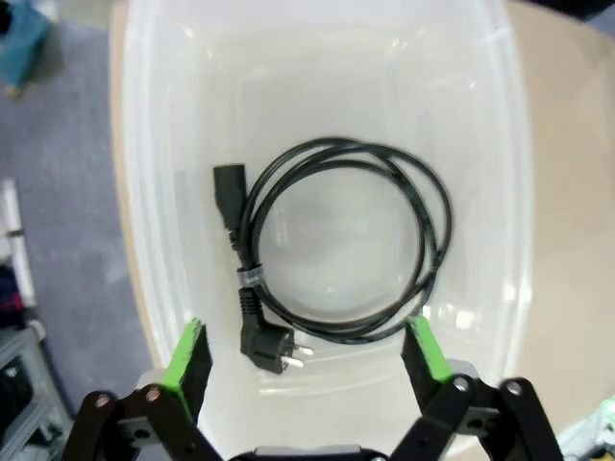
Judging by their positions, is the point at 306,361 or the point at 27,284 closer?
the point at 306,361

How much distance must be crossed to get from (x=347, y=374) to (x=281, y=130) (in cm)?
22.2

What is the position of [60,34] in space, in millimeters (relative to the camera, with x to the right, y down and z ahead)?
(-952, -787, 936)

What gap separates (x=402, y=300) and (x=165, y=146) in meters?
0.202

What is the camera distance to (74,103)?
99.6 cm

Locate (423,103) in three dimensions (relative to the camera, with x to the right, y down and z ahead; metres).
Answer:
(0.091, -0.104, 0.247)

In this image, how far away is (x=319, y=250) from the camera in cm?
27.6

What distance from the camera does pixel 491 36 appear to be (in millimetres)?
160

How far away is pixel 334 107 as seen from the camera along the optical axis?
0.256m

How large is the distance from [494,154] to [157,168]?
0.190m

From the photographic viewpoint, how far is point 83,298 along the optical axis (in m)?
1.098

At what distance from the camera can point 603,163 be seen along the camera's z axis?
312 mm

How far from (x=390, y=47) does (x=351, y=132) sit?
3.14 inches

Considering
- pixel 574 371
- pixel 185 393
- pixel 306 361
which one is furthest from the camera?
pixel 574 371

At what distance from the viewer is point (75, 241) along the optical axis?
106.7 cm

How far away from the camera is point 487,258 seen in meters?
0.207

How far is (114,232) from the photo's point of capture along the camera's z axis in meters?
1.085

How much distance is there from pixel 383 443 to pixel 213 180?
12.54 inches

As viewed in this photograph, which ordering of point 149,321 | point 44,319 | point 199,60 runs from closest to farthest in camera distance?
point 199,60 → point 149,321 → point 44,319

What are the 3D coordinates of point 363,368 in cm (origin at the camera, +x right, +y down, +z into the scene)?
(5.4, 12.2, 30.6)

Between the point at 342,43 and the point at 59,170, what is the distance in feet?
3.981

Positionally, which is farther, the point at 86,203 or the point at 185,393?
the point at 86,203

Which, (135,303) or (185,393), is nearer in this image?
(185,393)
